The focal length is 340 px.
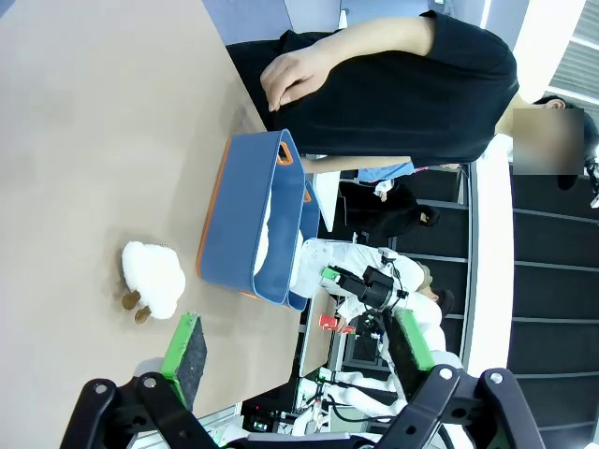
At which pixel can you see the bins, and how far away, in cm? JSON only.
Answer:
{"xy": [240, 224], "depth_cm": 48.9}

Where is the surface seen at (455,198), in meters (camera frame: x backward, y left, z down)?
(-4.244, -2.106, -0.416)

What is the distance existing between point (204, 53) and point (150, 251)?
0.297m

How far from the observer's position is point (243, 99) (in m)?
0.591

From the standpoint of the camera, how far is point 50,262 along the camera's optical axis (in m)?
0.240

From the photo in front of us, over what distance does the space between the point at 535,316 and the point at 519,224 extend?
1236mm

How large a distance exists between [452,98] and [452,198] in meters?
4.025

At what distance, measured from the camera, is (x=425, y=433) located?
0.072 metres

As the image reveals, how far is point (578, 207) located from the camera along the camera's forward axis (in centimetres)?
358.1

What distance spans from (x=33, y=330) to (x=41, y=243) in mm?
77

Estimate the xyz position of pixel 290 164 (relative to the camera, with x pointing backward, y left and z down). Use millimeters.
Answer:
(-672, 17, -131)

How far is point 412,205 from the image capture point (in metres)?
3.063

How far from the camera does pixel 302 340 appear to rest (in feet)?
6.297

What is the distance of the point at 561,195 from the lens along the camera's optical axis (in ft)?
12.114

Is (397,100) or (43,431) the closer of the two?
(43,431)

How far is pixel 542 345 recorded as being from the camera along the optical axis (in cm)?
342.5

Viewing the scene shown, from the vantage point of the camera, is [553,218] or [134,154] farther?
[553,218]

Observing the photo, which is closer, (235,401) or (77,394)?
(77,394)
